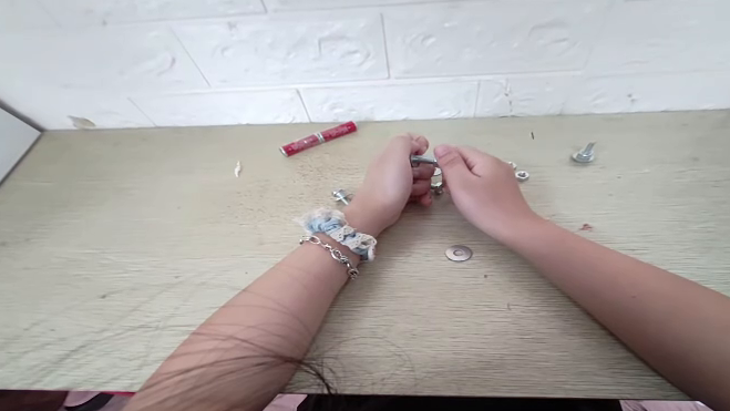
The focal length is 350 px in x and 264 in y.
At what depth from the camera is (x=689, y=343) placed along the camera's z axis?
17.1cm

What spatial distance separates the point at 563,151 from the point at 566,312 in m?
0.242

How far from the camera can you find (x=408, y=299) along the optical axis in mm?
274

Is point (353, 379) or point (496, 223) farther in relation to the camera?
point (496, 223)

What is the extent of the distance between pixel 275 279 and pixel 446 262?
0.144 m

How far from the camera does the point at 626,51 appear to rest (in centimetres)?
38.2

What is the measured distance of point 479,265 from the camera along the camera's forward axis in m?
0.291

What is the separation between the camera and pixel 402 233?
0.330 metres

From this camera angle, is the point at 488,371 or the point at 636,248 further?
the point at 636,248

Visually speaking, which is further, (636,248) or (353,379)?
(636,248)

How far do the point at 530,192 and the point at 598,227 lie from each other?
0.254ft

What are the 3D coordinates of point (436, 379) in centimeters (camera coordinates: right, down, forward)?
(5.0, 16.0, 21.8)

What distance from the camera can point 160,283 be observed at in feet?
1.076

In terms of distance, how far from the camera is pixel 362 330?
0.845 feet

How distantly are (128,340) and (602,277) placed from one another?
0.375 metres

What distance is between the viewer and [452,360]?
0.226 m

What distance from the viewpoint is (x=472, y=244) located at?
0.309 meters

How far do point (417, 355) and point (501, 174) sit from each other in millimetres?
197

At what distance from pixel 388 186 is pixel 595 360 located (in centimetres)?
23.3

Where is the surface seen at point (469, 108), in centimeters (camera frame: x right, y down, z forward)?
(12.5, -14.5, 45.6)

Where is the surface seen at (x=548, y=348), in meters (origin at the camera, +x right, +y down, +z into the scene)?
(0.135, 0.135, 0.224)
